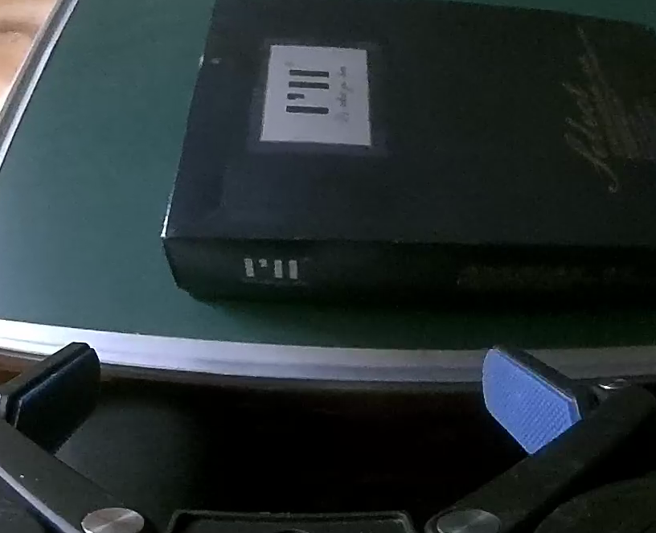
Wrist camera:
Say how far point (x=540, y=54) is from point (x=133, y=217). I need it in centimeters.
approx 23.2cm
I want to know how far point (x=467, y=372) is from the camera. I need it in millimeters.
Approximately 264mm.
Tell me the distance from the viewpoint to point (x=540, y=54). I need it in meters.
Looks like 0.290m.
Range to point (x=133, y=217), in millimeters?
I'd estimate 304mm.
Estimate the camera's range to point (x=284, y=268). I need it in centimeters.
Roughly 24.8cm.
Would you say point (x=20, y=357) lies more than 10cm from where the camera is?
Yes.
